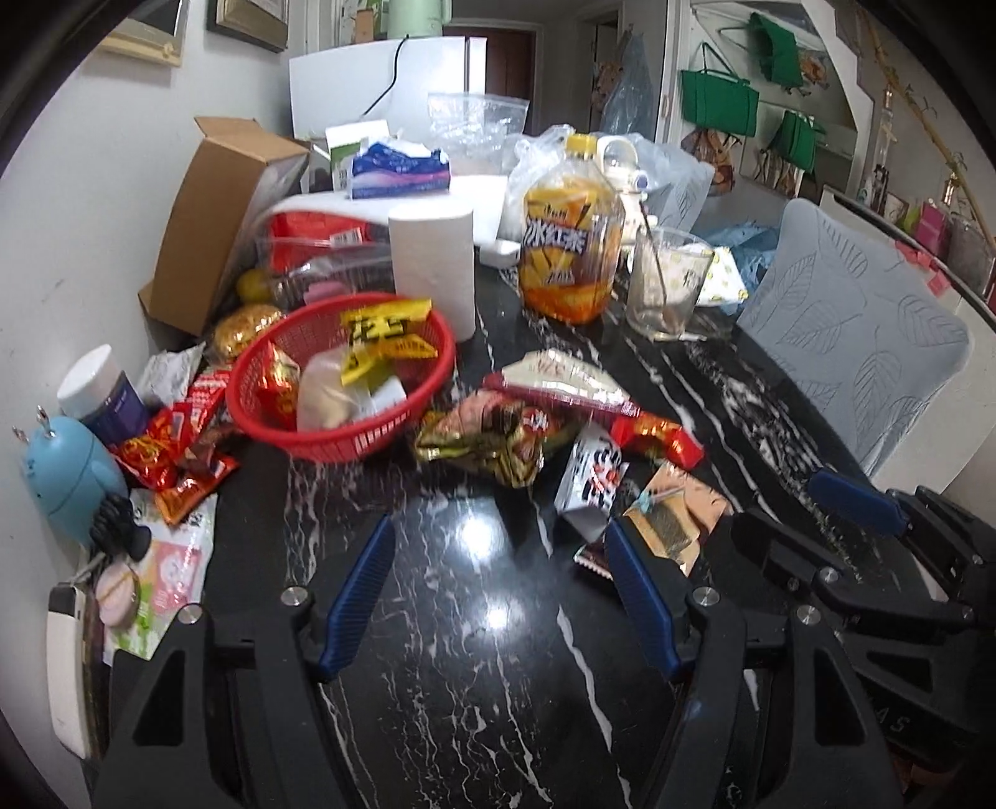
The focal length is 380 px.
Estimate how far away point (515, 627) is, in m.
0.188
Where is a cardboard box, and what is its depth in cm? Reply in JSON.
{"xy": [218, 218], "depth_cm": 28.2}
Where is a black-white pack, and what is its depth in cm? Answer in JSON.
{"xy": [588, 478], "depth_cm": 22.0}
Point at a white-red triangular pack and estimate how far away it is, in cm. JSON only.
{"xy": [559, 383], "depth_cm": 23.7}
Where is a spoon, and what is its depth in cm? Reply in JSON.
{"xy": [666, 285], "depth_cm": 34.4}
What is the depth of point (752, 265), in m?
1.271
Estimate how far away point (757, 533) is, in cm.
10.8
